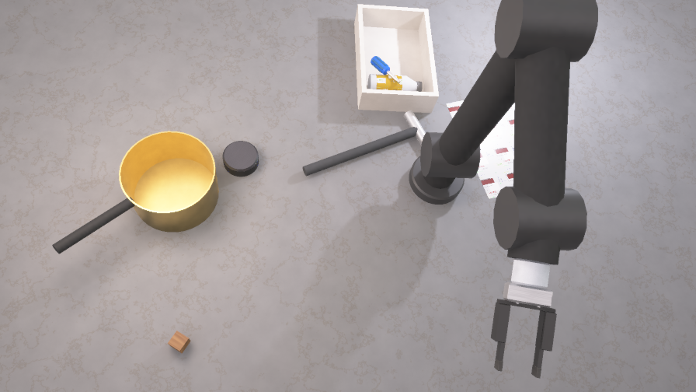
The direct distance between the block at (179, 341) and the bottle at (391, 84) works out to 81 centimetres.
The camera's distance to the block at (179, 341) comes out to 109 centimetres.
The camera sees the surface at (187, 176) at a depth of 128 centimetres.
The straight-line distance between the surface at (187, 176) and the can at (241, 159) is 13 centimetres.
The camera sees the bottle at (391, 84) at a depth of 141 centimetres.
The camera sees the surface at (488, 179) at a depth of 138 centimetres.
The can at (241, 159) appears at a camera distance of 128 centimetres.
